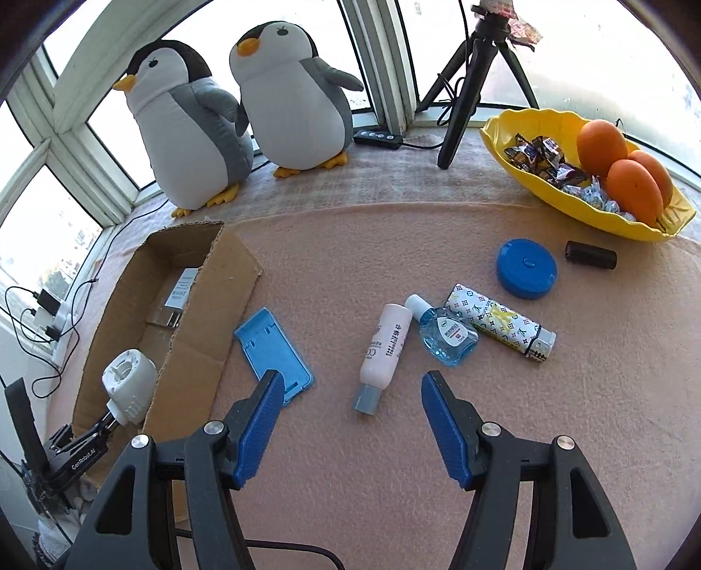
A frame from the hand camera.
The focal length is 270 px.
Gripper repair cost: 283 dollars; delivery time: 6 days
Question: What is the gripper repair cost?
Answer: 283 dollars

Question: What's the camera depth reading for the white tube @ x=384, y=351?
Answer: 0.162 m

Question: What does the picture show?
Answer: A robot gripper faces a cloth-covered surface with small bottles, a cardboard box, a yellow bowl and two plush penguins by the windows.

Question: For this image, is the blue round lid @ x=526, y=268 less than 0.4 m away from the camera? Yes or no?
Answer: yes

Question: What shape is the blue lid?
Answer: Round

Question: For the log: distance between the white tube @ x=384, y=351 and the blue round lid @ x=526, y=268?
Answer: 0.121 m

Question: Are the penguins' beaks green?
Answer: No, the penguins' beaks are orange.

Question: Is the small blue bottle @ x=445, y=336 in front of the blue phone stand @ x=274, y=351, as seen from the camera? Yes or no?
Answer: yes

